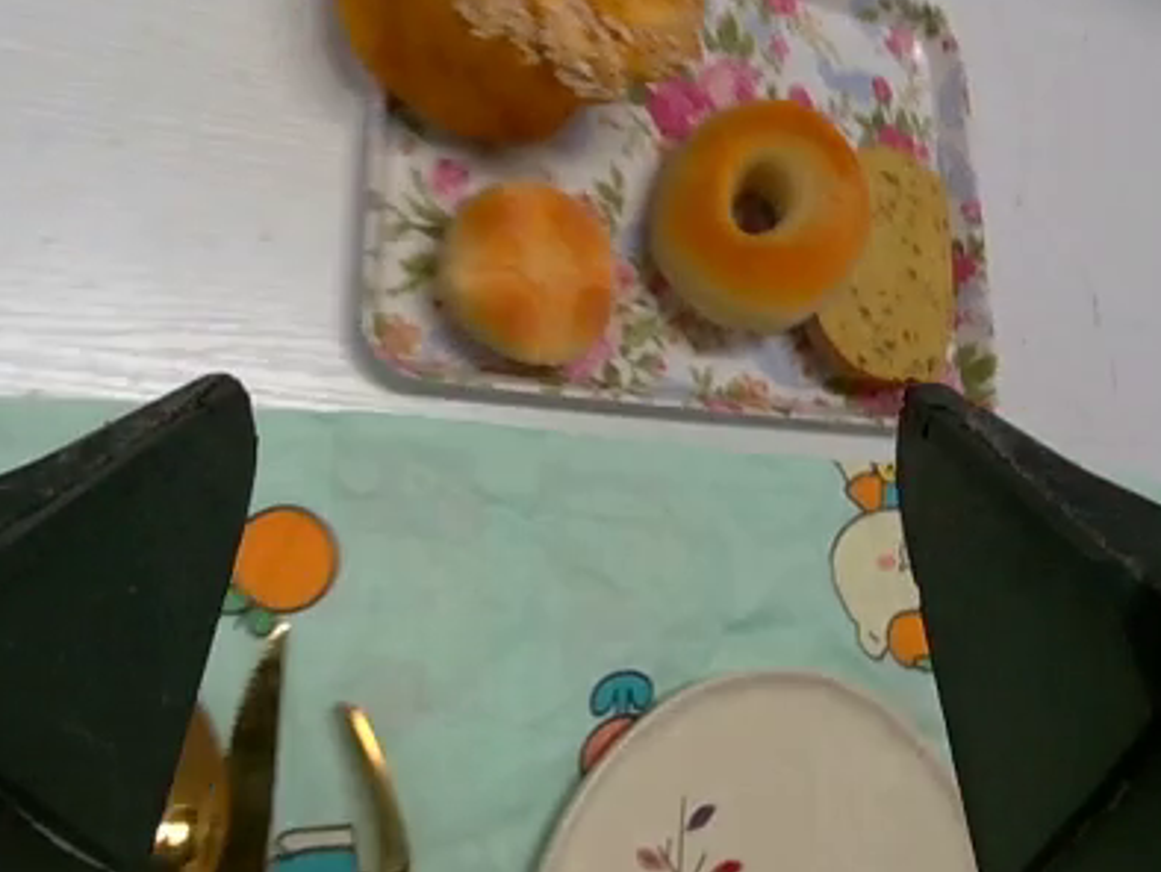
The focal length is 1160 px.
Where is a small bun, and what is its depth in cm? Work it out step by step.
Position in the image: (525, 266)
Edge pixels: (524, 184), (524, 363)
Span in pixels = 363 − 184 = 179 px
Physical span ≈ 6.1 cm
Distance from the camera = focal length × physical span ÷ span in pixels = 1160 × 6.1 ÷ 179 = 39.5 cm
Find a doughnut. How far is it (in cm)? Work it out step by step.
Position in the image: (761, 198)
Edge pixels: (679, 296), (841, 133)
Span in pixels = √((841 − 679)² + (296 − 133)²) = 230 px
Physical span ≈ 8.9 cm
Distance from the camera = focal length × physical span ÷ span in pixels = 1160 × 8.9 ÷ 230 = 44.9 cm
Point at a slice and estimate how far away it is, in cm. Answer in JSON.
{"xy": [885, 325], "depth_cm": 47.5}
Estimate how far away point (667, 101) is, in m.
0.48
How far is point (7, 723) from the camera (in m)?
0.09
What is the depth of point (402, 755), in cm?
36.5
